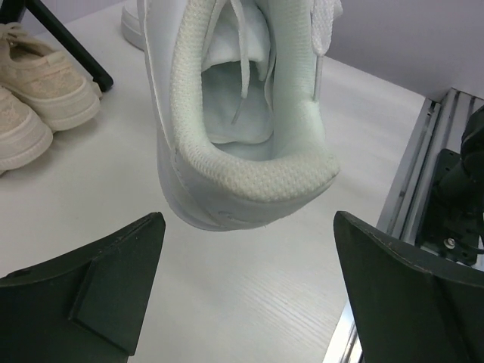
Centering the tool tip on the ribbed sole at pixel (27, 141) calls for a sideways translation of 25 cm to the left.
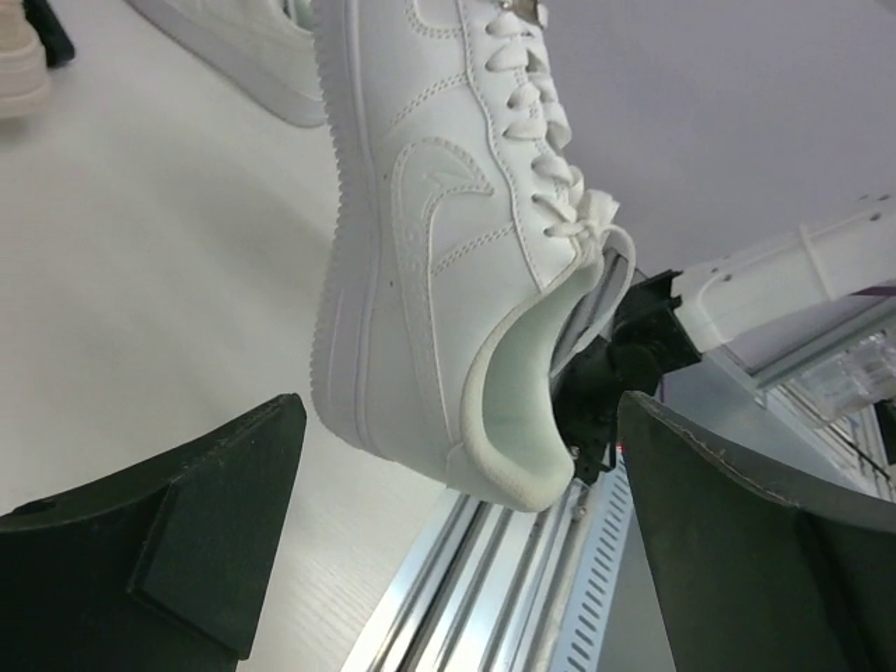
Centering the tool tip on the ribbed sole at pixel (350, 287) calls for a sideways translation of 5 cm to the left.
